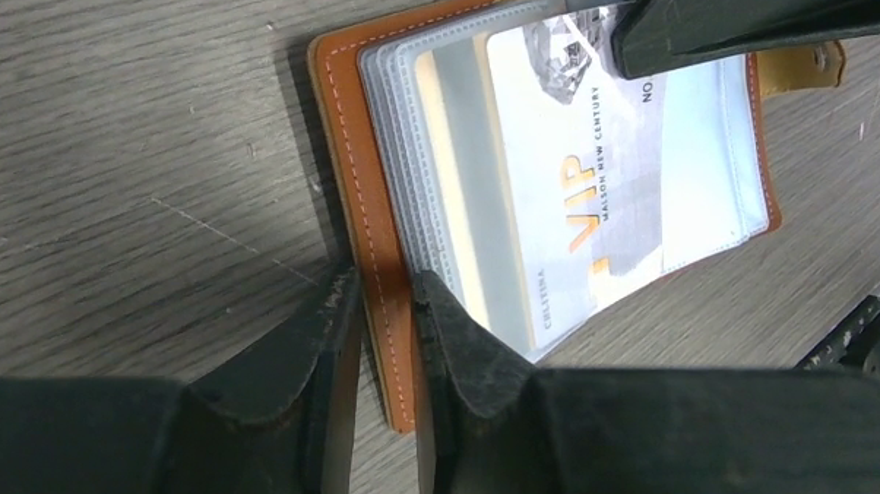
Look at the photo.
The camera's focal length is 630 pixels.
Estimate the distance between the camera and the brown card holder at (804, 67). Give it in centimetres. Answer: 20.5 cm
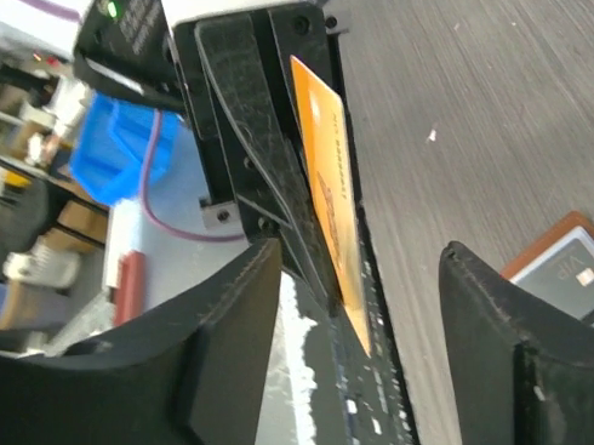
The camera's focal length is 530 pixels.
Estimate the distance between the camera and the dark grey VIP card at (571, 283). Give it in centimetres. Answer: 35.4 cm
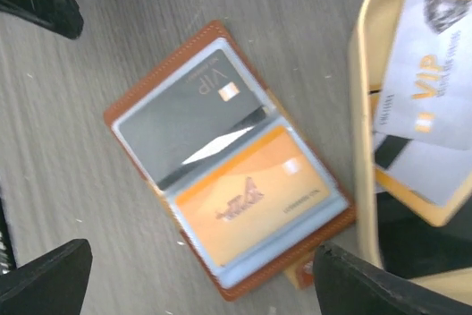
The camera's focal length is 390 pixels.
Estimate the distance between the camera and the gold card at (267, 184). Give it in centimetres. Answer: 24.2 cm
